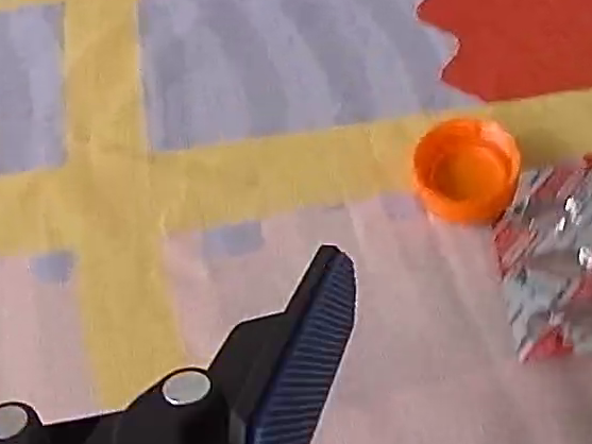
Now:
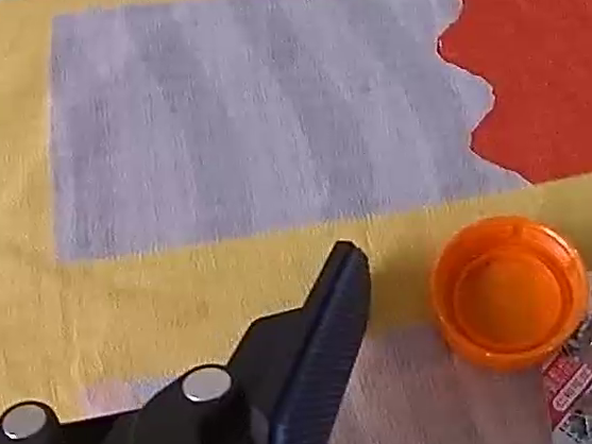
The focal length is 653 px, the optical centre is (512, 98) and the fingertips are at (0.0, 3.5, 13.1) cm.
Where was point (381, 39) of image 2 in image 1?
[375, 7]
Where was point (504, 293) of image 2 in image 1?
[464, 167]
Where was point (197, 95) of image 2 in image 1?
[246, 43]
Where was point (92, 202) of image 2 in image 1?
[174, 113]
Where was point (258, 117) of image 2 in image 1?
[290, 58]
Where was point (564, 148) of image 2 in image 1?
[511, 79]
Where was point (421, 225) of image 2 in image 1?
[404, 128]
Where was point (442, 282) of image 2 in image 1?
[419, 161]
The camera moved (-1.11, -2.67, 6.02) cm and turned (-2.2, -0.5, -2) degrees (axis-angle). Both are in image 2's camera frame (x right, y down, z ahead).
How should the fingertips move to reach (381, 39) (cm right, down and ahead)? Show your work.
Same point in image 1: (375, 7)
Lens distortion: small
Corrected for the turn = (375, 7) rotated by (2.2, 0.5, 2) degrees = (384, -23)
Shift in y = -23 - 39 = -62 px
Pixels from centre = -23 - 98 = -121 px
Depth = (focal length * move down - pixels from centre * move ahead) / shift = (653 * (-2.67) - (-121) * 6.02) / (-62) = (-1743.51 - (-728.42)) / (-62) = -1015.09 / (-62) = 16.4 cm
Right of the camera = (x - centre x) * depth / focal length = (381 - 512) * 16.4 / 653 = -3.3 cm
Down from the camera = (y - centre y) * depth / focal length = (39 - 98) * 16.4 / 653 = -1.5 cm
From the fingertips = (right, down, depth) - fingertips = (-3.3, -1.5, 16.4) - (0.0, 3.5, 13.1) = (-3.3, -5.0, 3.3) cm
Would closing now pinch that exact spot? no
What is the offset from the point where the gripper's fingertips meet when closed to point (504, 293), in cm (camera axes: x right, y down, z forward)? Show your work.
Same point in image 1: (464, 167)
Lens distortion: small
Corrected for the turn = (464, 167) rotated by (2.2, 0.5, 2) degrees = (468, 140)
Shift in y = 140 - 293 = -153 px
Pixels from centre = 140 - 98 = 42 px
Depth = (focal length * move down - pixels from centre * move ahead) / shift = (653 * (-2.67) - 42 * 6.02) / (-153) = (-1743.51 - 252.84) / (-153) = -1996.35 / (-153) = 13.0 cm
Right of the camera = (x - centre x) * depth / focal length = (504 - 512) * 13.0 / 653 = -0.2 cm
Down from the camera = (y - centre y) * depth / focal length = (293 - 98) * 13.0 / 653 = 3.9 cm
From the fingertips = (right, down, depth) - fingertips = (-0.2, 3.9, 13.0) - (0.0, 3.5, 13.1) = (-0.2, 0.4, -0.1) cm
Would closing now pinch that exact spot? yes
